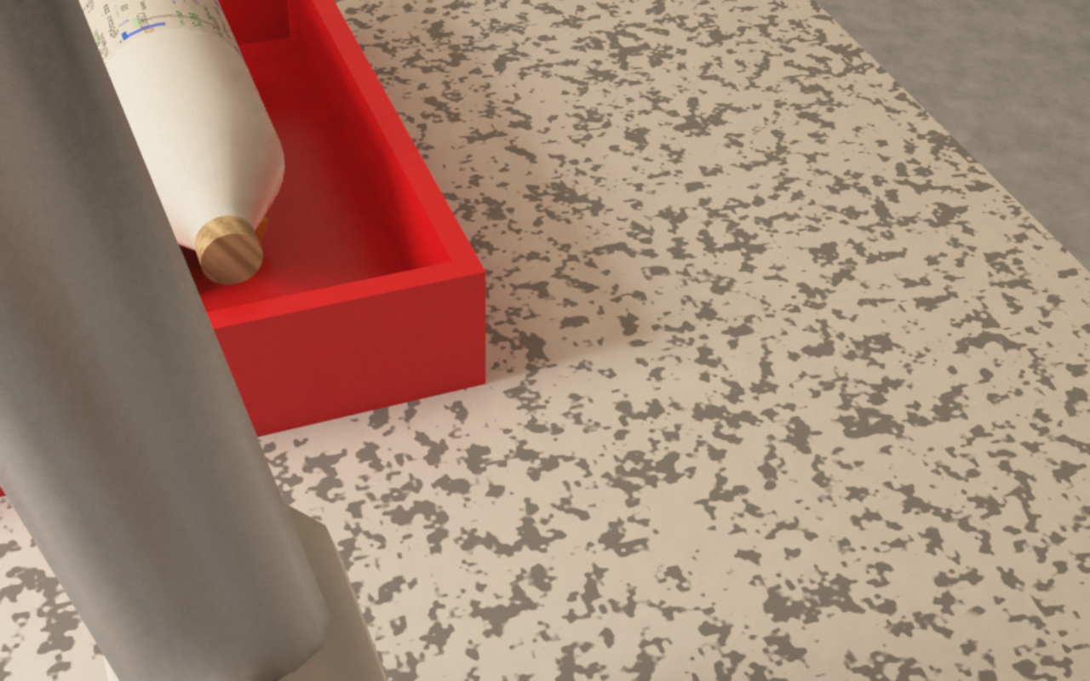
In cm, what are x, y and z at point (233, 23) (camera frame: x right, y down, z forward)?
(-21.5, -22.0, 102.5)

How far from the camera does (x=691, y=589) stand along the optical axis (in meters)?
0.68

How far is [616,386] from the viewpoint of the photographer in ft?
2.56

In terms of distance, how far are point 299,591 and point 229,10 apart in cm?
66.1

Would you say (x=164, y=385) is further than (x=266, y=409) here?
No

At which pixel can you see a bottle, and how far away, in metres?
[194, 123], 0.739 metres

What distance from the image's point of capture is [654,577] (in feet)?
2.24

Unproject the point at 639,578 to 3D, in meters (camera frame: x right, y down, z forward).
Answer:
(0.044, 0.110, 0.682)

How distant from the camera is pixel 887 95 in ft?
3.32

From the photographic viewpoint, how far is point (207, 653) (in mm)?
427

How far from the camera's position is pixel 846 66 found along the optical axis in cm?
104.1

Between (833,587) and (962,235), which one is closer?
(833,587)

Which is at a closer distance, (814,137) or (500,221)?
(500,221)

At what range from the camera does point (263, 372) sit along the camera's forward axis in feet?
2.36

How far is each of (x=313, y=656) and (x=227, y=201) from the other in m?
0.32

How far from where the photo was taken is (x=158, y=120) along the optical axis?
74.0 centimetres

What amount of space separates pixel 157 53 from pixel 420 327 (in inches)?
8.17

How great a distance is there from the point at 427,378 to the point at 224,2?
388 mm
